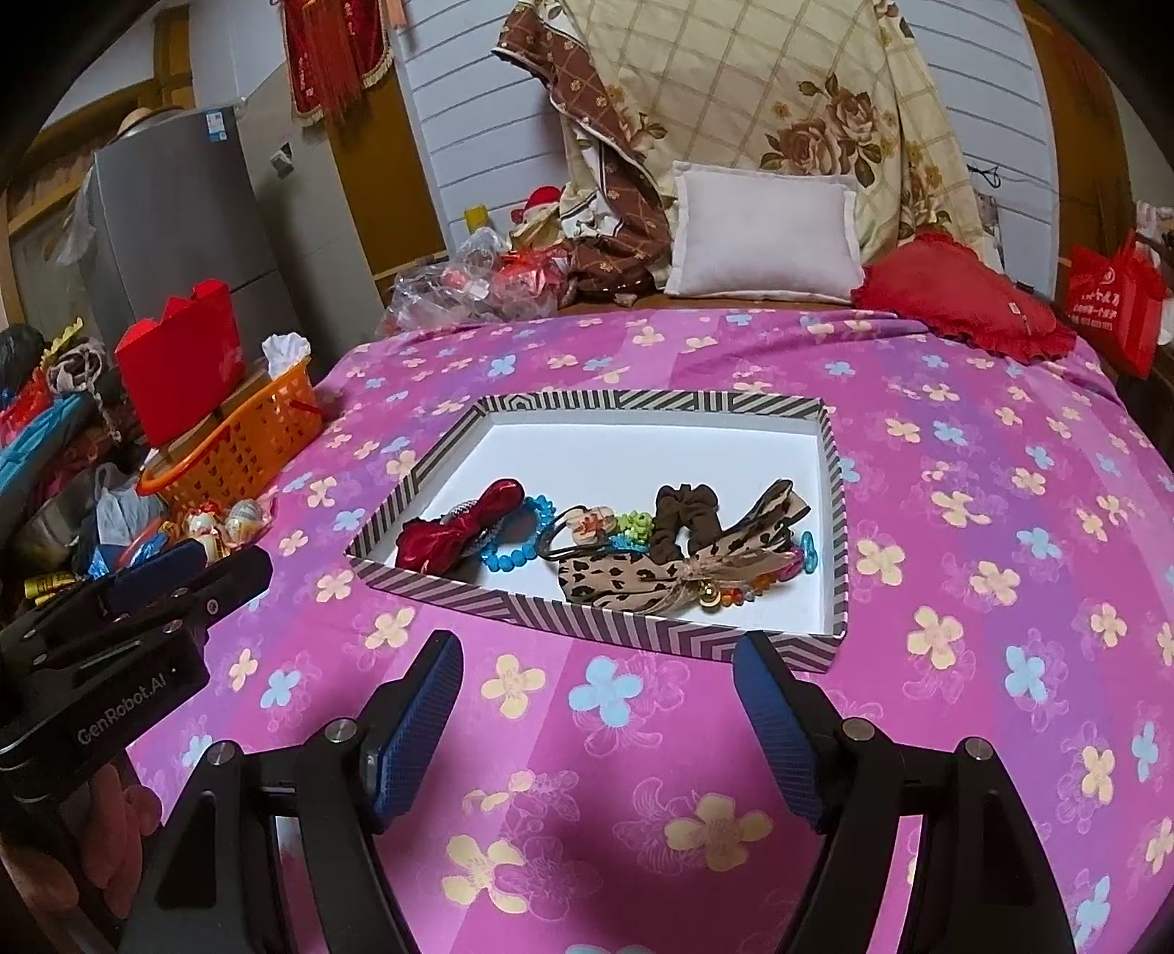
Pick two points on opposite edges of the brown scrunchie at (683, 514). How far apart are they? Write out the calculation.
True size ≈ 4.1 cm
Opposite edges: (653, 526), (718, 516)
Size in the image = √((718 − 653)² + (526 − 516)²) = 66 px
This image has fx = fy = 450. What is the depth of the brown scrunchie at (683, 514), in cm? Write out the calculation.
Distance = focal length × true size / size in the image = 450 × 4.1 / 66 = 28.0 cm
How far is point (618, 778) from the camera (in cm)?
19.0
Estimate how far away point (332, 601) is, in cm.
31.9
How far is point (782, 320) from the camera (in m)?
0.533
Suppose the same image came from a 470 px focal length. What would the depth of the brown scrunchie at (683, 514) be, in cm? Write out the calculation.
Distance = focal length × true size / size in the image = 470 × 4.1 / 66 = 29.2 cm
